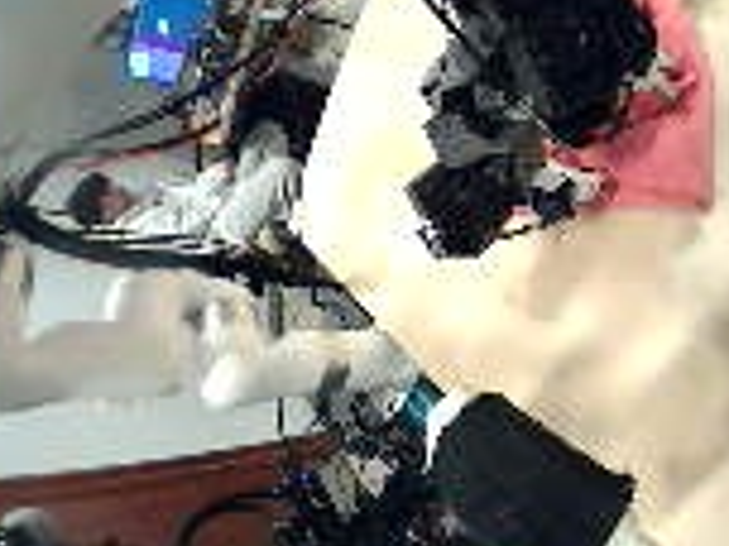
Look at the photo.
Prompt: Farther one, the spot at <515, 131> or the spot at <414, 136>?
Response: the spot at <414, 136>

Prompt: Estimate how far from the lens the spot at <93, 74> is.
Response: 183.3 centimetres

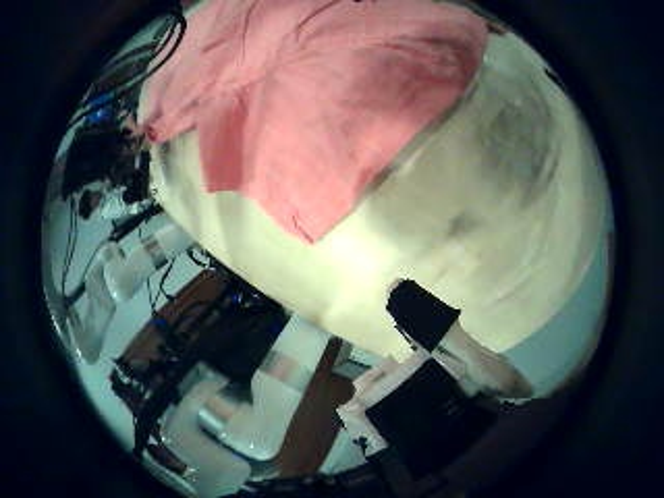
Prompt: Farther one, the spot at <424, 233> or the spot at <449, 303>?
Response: the spot at <449, 303>

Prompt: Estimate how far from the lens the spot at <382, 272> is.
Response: 15.8 centimetres

